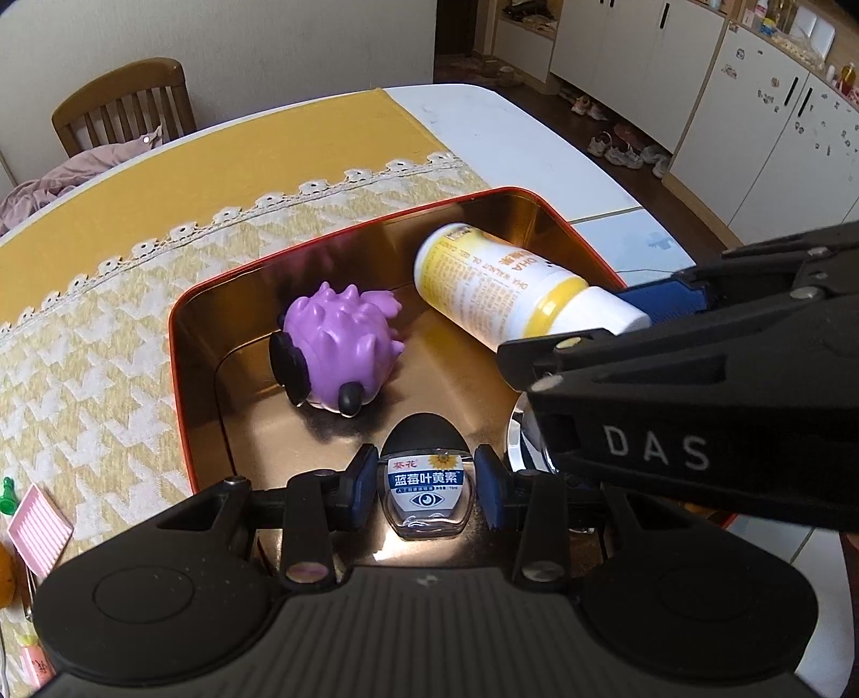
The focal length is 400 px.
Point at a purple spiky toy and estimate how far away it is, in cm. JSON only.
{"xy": [335, 350], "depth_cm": 15.0}
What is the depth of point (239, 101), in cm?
82.6
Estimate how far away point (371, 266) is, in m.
0.19
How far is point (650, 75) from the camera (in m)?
1.33
